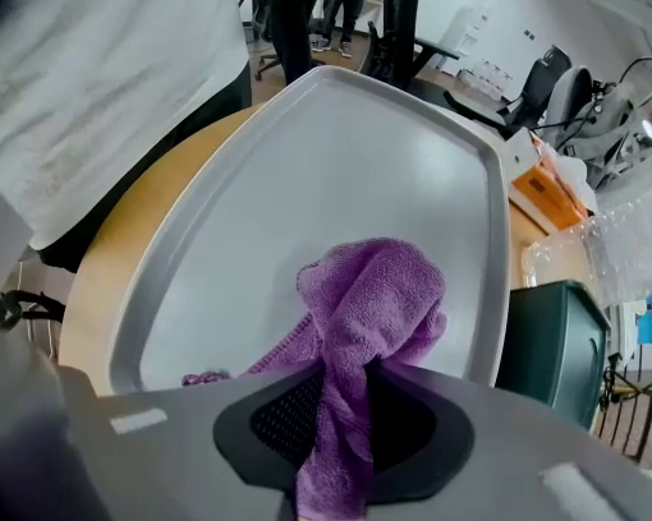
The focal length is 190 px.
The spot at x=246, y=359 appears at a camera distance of 11.0 cm.
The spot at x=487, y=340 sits 12.1 cm from the camera.
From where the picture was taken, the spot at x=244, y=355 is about 11.1 cm away.
